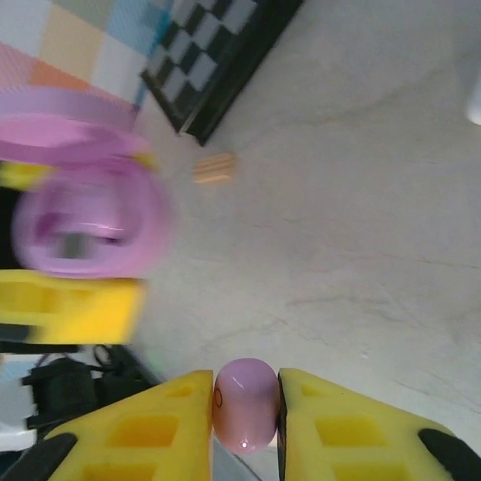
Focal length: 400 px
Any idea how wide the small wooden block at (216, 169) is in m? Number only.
0.03
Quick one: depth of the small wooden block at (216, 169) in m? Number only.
0.49
